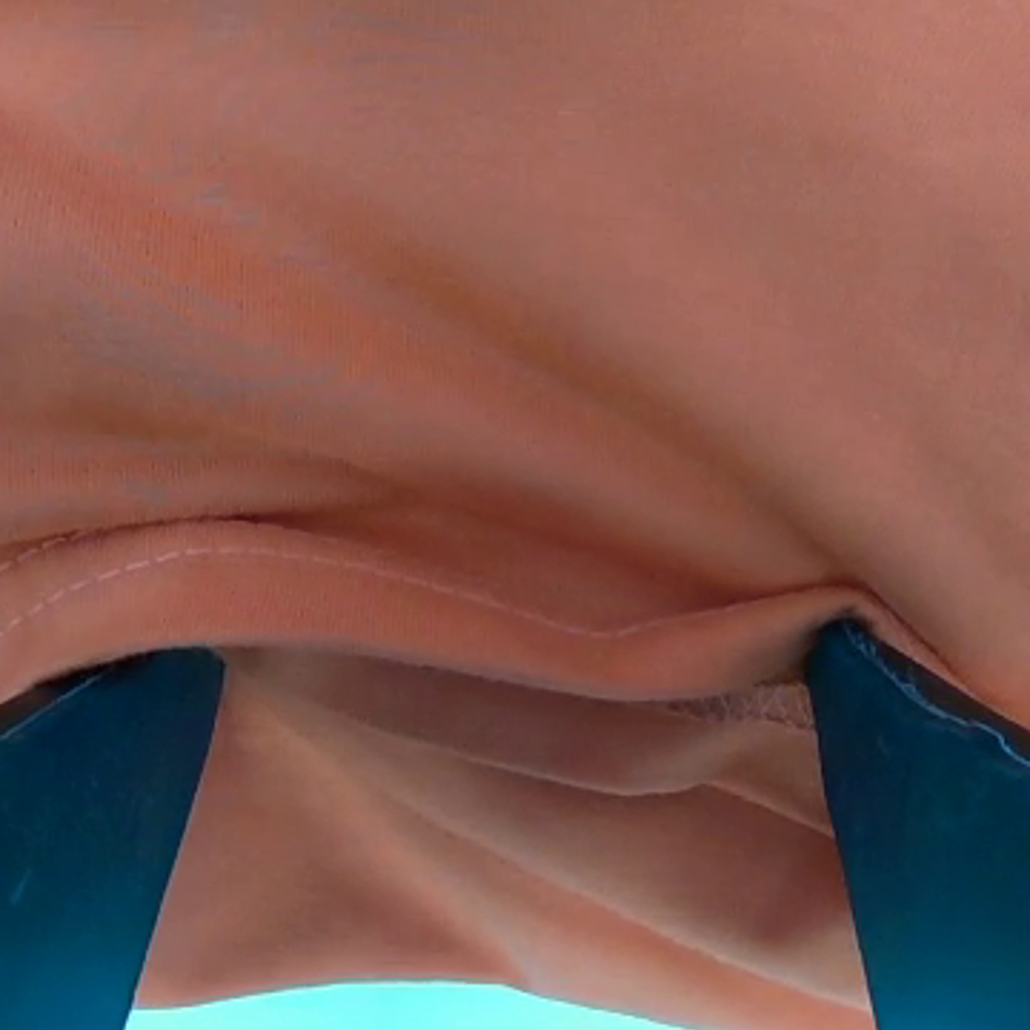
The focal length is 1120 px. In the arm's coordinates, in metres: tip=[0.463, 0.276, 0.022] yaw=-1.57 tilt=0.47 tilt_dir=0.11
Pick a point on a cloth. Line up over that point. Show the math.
Cloth: pixel (490, 273)
Spot straight below the gripper: (511, 645)
Offset right in the image ≈ 0.000 m
Offset up in the image ≈ 0.052 m
Image right, in the arm's axes = (cos(yaw), sin(yaw)) = (cos(-1.57), sin(-1.57)) = (0.001, -1.000)
Image up, in the arm's axes = (-sin(yaw), cos(yaw)) = (1.000, 0.001)
Move = offset right * image right + offset up * image up = 0.000 * (0.001, -1.000) + 0.052 * (1.000, 0.001) = (0.052, 0.000) m
Target = tip + move = (0.463, 0.276) + (0.052, 0.000) = (0.515, 0.276) m
Distance to move = sqrt(0.052^2 + 0.000^2) = 0.052 m
Lined up before moving (within 0.02 m)? 0.052 >= 0.02, so no
